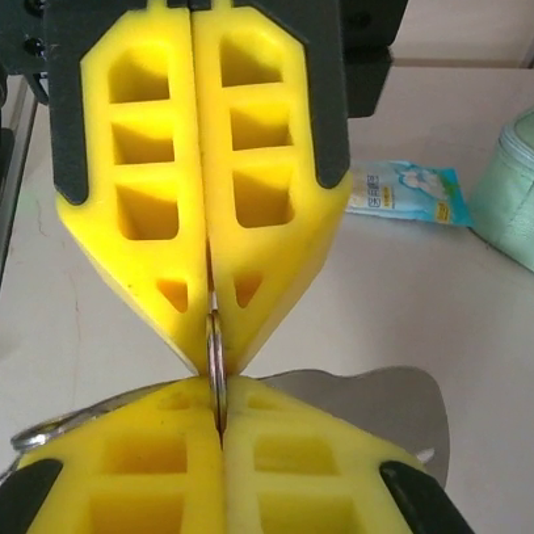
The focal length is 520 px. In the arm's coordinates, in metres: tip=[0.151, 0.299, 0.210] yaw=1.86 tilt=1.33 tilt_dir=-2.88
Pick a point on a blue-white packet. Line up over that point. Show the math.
Blue-white packet: at (402, 189)
Where the gripper would land: (221, 403)
Gap right in the picture: about 0.181 m
Gap up in the picture: about 0.316 m
Picture right, in the arm's axes = (cos(yaw), sin(yaw)) = (cos(1.86), sin(1.86)) = (-0.285, 0.958)
Picture up, in the arm's axes = (-sin(yaw), cos(yaw)) = (-0.958, -0.285)
Move = gap right * picture right + gap up * picture up = 0.181 * (-0.285, 0.958) + 0.316 * (-0.958, -0.285) = (-0.354, 0.083) m
Goal = tip + move = (0.151, 0.299) + (-0.354, 0.083) = (-0.203, 0.382) m
Length of the move = sqrt((-0.354)^2 + 0.083^2) = 0.364 m
Already lined up (within 0.02 m)? 0.364 >= 0.02, so no
